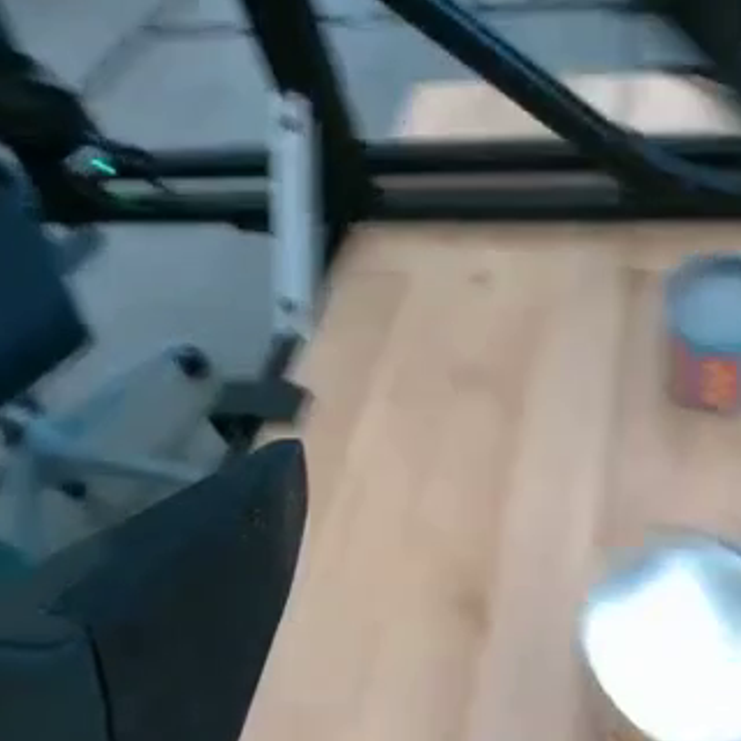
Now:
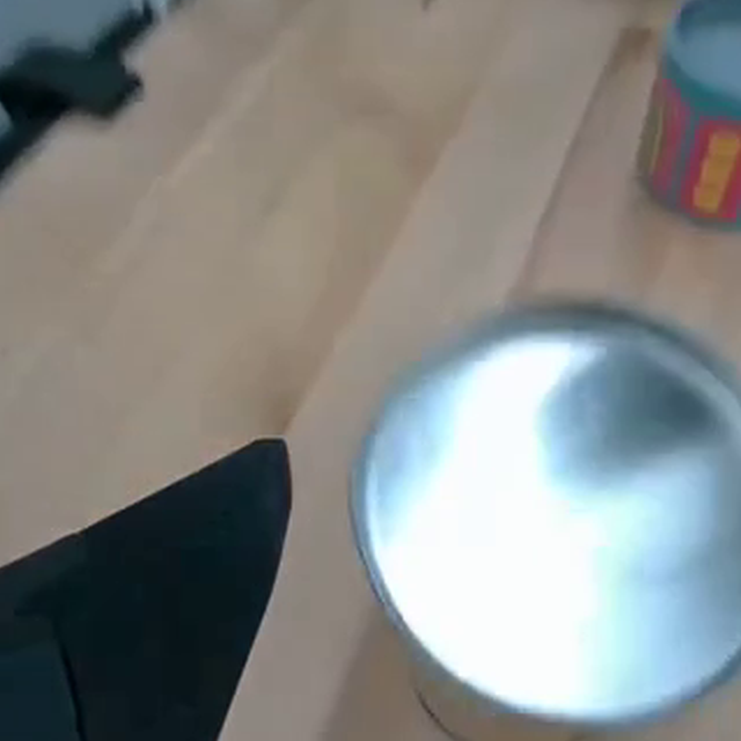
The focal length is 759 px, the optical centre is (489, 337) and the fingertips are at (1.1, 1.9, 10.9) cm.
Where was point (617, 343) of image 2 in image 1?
[705, 555]
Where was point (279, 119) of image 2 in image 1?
[410, 400]
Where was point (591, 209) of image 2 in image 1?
[638, 421]
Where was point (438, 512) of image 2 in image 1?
[638, 660]
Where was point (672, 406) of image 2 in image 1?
out of view
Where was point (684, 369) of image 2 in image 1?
out of view
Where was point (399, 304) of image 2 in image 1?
[532, 517]
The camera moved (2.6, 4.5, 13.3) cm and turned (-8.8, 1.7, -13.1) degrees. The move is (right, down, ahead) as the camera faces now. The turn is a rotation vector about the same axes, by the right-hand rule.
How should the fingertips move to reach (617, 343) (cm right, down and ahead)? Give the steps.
Match in image 1: (705, 555)
Lens distortion: small
With the camera's turn undone = (705, 555) rotated by (8.8, -1.7, 13.1) degrees = (634, 472)
Disparity in y = 472 − 343 = 129 px
Pixels from centre = 472 − 337 = 135 px
Depth = (focal length × move down − pixels from centre × move ahead) / disparity = (759 × 4.5 − 135 × 13.3) / 129 = (3415.5 − 1795.5) / 129 = 1620 / 129 = 12.6 cm
Right of the camera = (x − centre x) × depth / focal length = (617 − 489) × 12.6 / 759 = 2.1 cm
Down from the camera = (y − centre y) × depth / focal length = (343 − 337) × 12.6 / 759 = 0.1 cm
From the fingertips = (right, down, depth) − fingertips = (2.1, 0.1, 12.6) − (1.1, 1.9, 10.9) = (1.0, -1.8, 1.7) cm
Between the fingers? no
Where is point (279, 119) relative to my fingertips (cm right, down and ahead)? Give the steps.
Match in image 1: (410, 400)
Lens distortion: small
With the camera's turn undone = (410, 400) rotated by (8.8, -1.7, 13.1) degrees = (388, 262)
Disparity in y = 262 − 119 = 143 px
Pixels from centre = 262 − 337 = -75 px
Depth = (focal length × move down − pixels from centre × move ahead) / disparity = (759 × 4.5 − (-75) × 13.3) / 143 = (3415.5 − (-997.5)) / 143 = 4413 / 143 = 30.9 cm
Right of the camera = (x − centre x) × depth / focal length = (279 − 489) × 30.9 / 759 = -8.5 cm
Down from the camera = (y − centre y) × depth / focal length = (119 − 337) × 30.9 / 759 = -8.9 cm
From the fingertips = (right, down, depth) − fingertips = (-8.5, -8.9, 30.9) − (1.1, 1.9, 10.9) = (-9.6, -10.8, 20.0) cm
Between the fingers? no
